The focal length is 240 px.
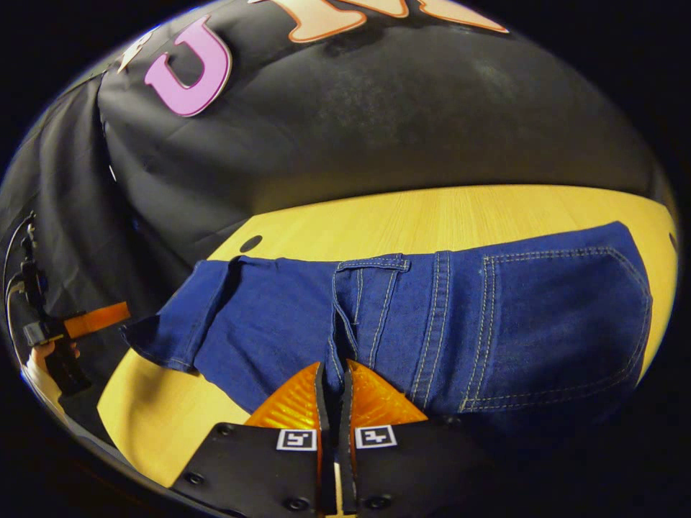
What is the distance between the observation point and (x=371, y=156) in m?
0.356

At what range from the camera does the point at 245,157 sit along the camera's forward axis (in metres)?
0.422

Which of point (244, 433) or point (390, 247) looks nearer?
point (244, 433)

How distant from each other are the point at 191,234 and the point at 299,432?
2.468ft

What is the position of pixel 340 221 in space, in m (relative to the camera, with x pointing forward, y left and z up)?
(0.380, 0.008, 0.071)

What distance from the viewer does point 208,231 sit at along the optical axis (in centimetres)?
60.7

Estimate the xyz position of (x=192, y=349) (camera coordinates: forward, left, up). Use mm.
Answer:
(199, 168, -113)

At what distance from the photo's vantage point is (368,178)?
390 mm

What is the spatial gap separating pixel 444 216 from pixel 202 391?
38.0 cm

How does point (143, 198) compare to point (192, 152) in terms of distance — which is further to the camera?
point (143, 198)

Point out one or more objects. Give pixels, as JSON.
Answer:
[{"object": "jeans", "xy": [276, 316]}, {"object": "back pocket", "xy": [556, 324]}]

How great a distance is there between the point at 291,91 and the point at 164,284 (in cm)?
79.7

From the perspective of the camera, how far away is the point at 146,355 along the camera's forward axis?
193 millimetres

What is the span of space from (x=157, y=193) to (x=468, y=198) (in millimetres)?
811

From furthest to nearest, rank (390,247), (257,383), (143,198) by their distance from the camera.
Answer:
(143,198) > (390,247) > (257,383)

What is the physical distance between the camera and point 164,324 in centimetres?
23.0

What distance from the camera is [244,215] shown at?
560 millimetres

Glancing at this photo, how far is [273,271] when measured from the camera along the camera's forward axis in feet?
0.903
